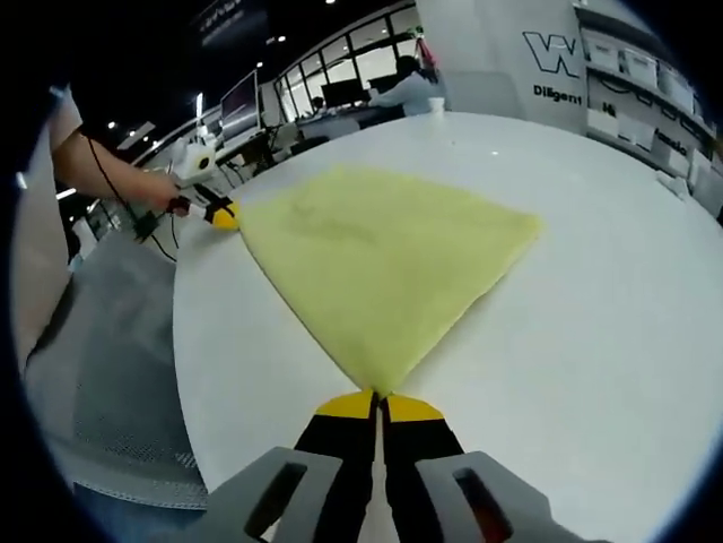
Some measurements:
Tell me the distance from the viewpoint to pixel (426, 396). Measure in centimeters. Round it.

12

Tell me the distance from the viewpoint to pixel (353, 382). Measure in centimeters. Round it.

13

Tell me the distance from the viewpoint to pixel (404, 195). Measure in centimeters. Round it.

28

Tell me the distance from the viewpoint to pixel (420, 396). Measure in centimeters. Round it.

12

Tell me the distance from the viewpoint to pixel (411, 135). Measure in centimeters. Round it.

55

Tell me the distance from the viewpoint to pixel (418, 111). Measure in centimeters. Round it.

167

